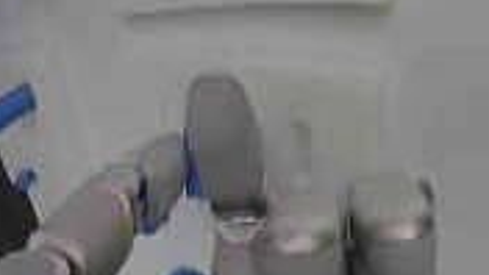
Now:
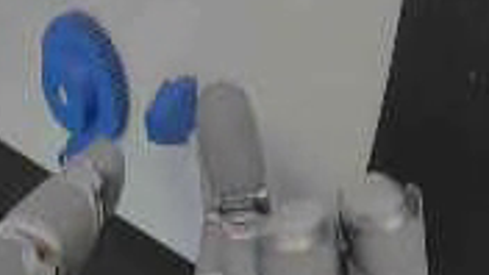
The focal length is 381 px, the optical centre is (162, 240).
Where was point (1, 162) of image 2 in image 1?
out of view
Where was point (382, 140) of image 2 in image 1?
out of view
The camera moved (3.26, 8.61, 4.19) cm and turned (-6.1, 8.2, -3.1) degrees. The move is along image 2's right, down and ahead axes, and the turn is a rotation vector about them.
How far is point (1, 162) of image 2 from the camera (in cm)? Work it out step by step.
Match in image 1: out of view, so can't triangulate
Depth by eye ≈ 39.7 cm
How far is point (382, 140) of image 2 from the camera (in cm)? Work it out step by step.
Match in image 1: out of view, so can't triangulate
Depth by eye ≈ 12.2 cm
